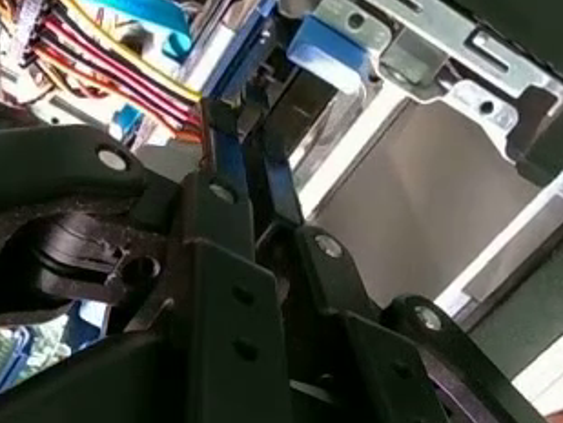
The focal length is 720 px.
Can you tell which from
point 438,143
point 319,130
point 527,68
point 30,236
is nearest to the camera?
point 30,236

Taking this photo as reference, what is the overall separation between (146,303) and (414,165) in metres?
0.197

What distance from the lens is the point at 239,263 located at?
0.100 meters

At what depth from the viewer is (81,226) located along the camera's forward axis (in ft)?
0.348

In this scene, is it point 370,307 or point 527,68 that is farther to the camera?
point 527,68

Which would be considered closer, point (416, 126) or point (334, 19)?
point (334, 19)

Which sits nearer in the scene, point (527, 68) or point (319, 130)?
point (527, 68)

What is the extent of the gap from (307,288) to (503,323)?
8.0cm

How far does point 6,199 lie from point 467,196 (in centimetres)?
17.4

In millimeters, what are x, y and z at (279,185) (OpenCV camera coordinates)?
(-1, -5, 141)

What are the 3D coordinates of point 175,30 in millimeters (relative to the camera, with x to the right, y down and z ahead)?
(-31, -54, 211)

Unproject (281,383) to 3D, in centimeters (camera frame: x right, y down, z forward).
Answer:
(0.0, 1.9, 8.3)

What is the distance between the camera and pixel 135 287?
0.115 metres

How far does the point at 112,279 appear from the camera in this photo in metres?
0.114

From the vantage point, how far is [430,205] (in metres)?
0.257

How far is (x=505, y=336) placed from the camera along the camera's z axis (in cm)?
17.9

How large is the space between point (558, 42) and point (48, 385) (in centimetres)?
11.7

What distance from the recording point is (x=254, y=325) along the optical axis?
8.9 centimetres

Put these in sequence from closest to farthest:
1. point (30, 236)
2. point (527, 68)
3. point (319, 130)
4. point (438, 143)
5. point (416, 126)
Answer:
point (30, 236) → point (527, 68) → point (319, 130) → point (438, 143) → point (416, 126)

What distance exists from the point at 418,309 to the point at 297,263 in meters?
0.023

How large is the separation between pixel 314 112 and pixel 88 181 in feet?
0.258

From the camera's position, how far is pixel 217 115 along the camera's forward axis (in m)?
0.153

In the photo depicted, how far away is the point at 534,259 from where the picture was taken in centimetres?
17.2
